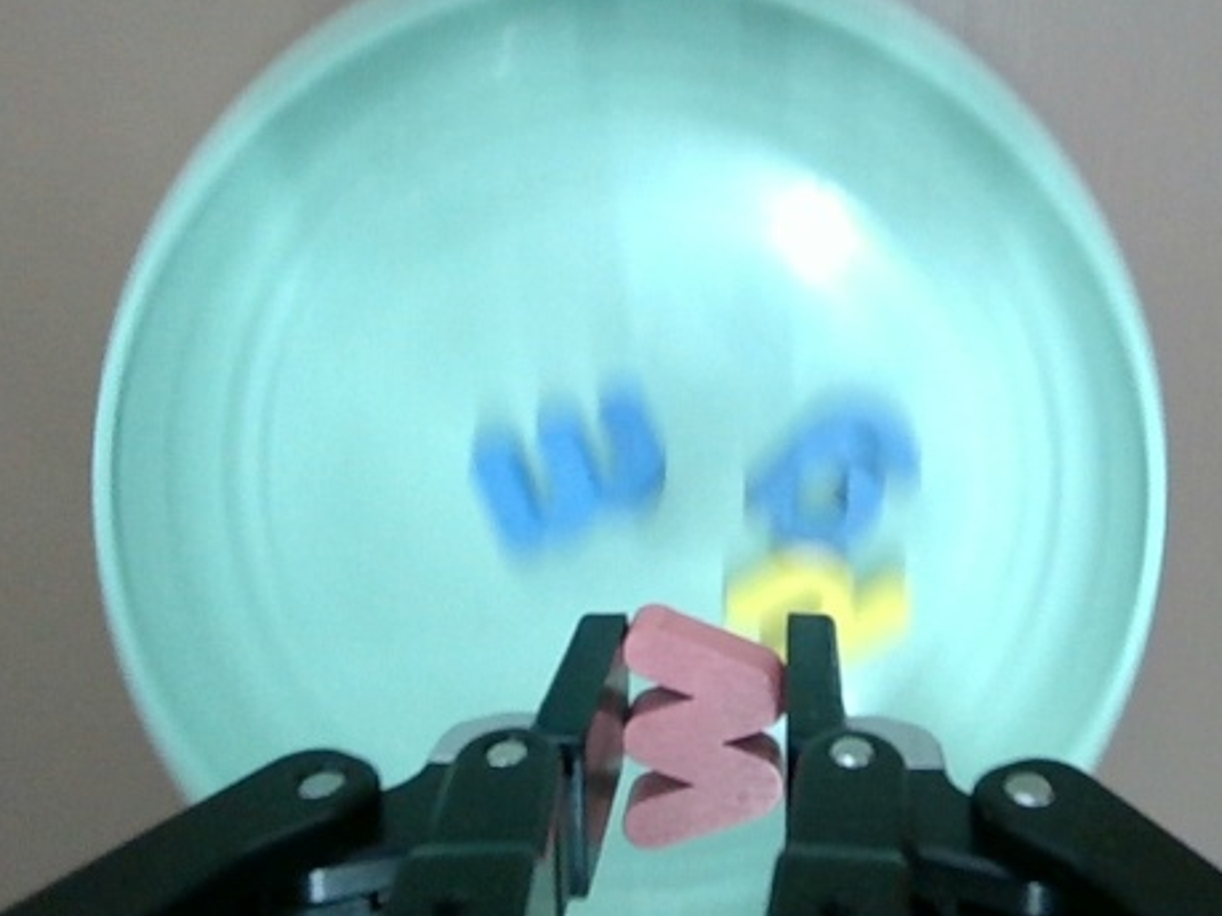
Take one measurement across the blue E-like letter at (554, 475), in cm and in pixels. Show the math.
True span ≈ 3.9 cm
Endpoints: (482, 502), (662, 436)
Span in the image = sqrt((662 - 482)^2 + (502 - 436)^2) = 192 px
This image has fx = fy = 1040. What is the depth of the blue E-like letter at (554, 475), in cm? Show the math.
Distance = focal length * true span / span in the image = 1040 * 3.9 / 192 = 21.1 cm
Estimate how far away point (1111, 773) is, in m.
0.218
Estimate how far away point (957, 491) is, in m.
0.211
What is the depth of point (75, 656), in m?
0.221
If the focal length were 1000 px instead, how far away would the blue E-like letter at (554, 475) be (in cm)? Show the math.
Distance = focal length * true span / span in the image = 1000 * 3.9 / 192 = 20.3 cm
